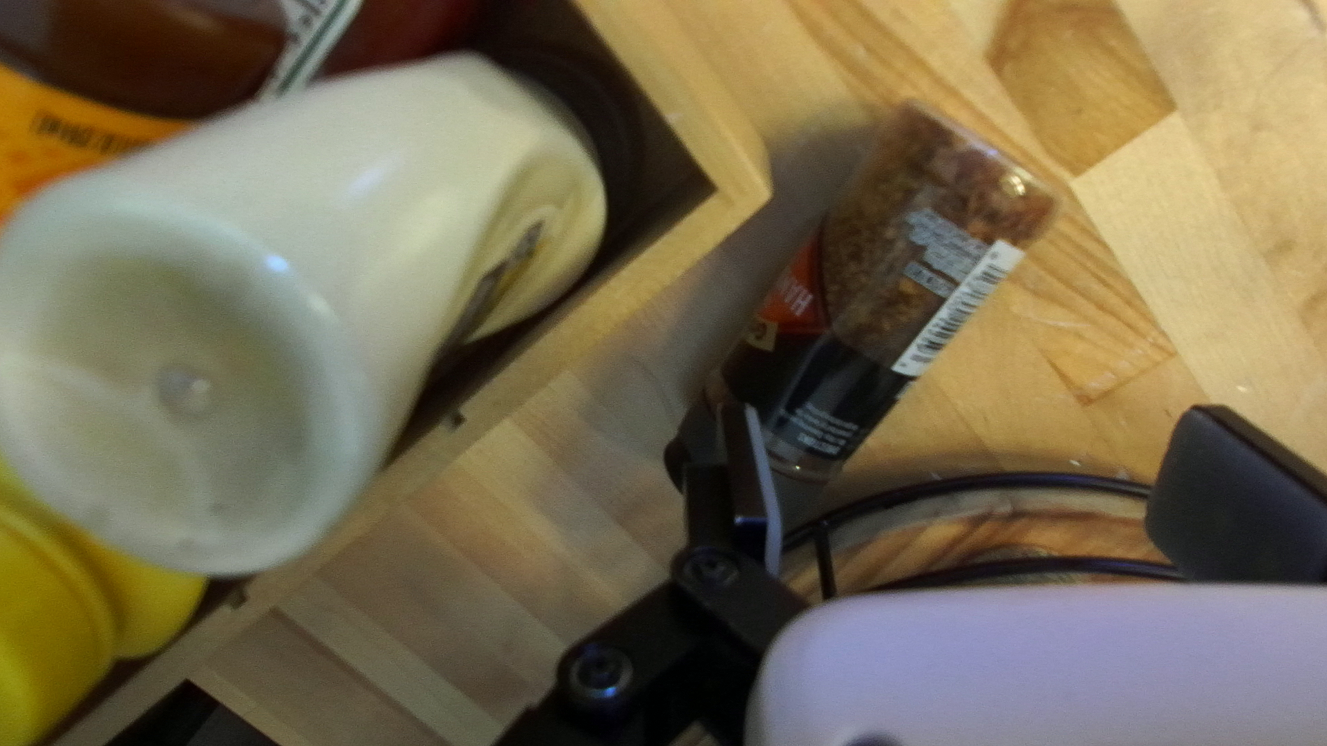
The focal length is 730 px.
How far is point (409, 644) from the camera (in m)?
0.29
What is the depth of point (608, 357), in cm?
22.6
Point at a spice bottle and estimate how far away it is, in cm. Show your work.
Location: (909, 255)
Edges: (802, 250), (941, 349)
Apparent span = √((941 − 802)² + (349 − 250)²) = 171 px
True span ≈ 4.1 cm
Depth = focal length × true span / apparent span = 730 × 4.1 / 171 = 17.5 cm
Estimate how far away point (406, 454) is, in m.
0.14
